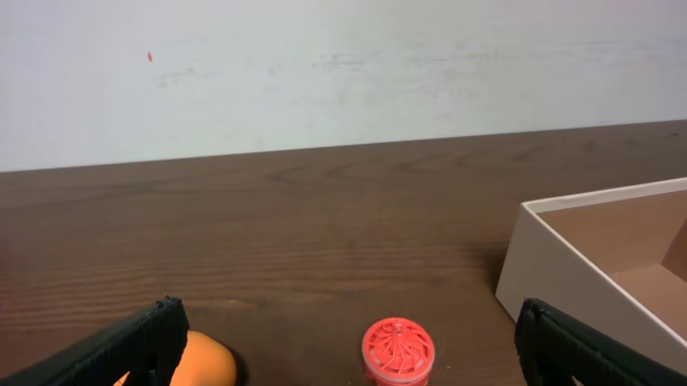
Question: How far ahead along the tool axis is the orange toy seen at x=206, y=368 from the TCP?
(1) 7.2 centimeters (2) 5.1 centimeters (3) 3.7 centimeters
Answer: (1)

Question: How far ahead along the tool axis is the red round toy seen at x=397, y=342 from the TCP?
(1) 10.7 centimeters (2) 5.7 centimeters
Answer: (1)

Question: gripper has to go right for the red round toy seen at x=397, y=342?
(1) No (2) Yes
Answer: (2)

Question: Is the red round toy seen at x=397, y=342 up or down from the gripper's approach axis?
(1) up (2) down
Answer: (2)

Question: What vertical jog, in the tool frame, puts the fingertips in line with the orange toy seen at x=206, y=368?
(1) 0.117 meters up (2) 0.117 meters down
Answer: (2)

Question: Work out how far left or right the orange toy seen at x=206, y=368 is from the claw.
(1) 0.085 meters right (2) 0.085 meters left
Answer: (2)

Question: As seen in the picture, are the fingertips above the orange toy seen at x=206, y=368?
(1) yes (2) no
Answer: (1)

